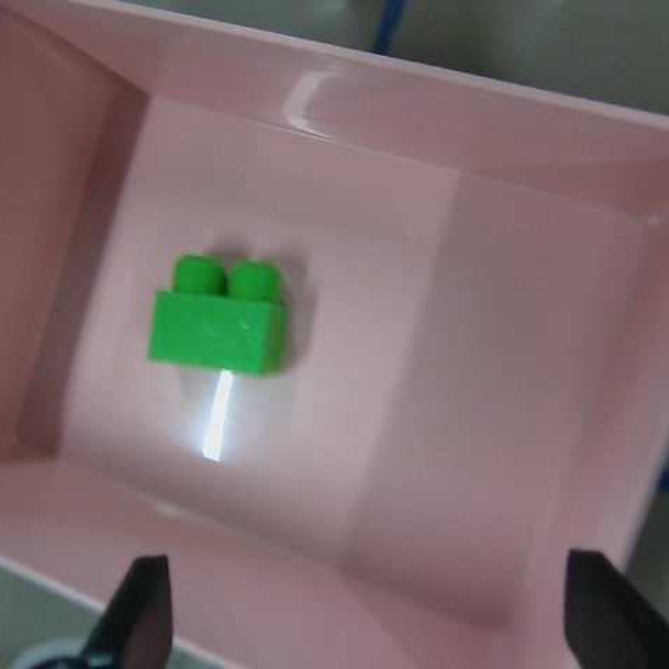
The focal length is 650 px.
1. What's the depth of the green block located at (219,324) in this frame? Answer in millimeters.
Depth: 324 mm.
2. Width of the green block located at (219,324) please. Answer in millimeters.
67 mm, roughly.
